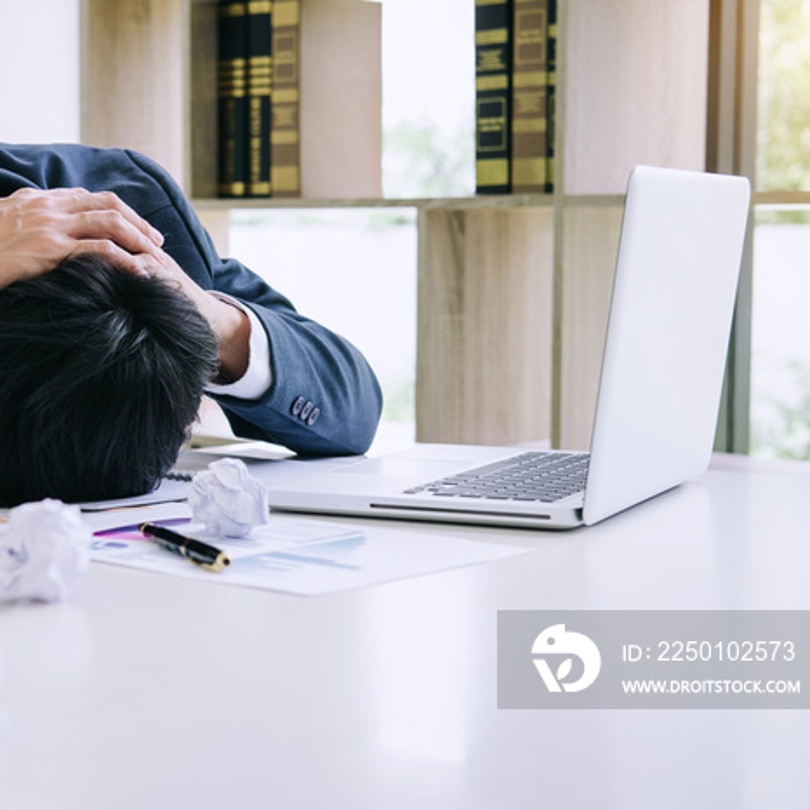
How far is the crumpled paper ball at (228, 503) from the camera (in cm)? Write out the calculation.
Edges: (187, 497), (267, 497)
Actual span parallel to the image plane ≈ 5.7 cm
Apparent span = 267 - 187 = 80 px
Focal length ≈ 1300 px
Distance = focal length × actual span / apparent span = 1300 × 5.7 / 80 = 92.6 cm
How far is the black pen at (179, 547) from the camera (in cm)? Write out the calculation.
Edges: (139, 526), (229, 565)
Actual span parallel to the image plane ≈ 6.5 cm
Apparent span = √((229 - 139)² + (565 - 526)²) = 98 px
Distance = focal length × actual span / apparent span = 1300 × 6.5 / 98 = 86.2 cm
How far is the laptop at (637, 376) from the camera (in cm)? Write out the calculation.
Edges: (342, 516), (746, 178)
Actual span parallel to the image plane ≈ 42.7 cm
Apparent span = √((746 - 342)² + (516 - 178)²) = 527 px
Distance = focal length × actual span / apparent span = 1300 × 42.7 / 527 = 105.3 cm
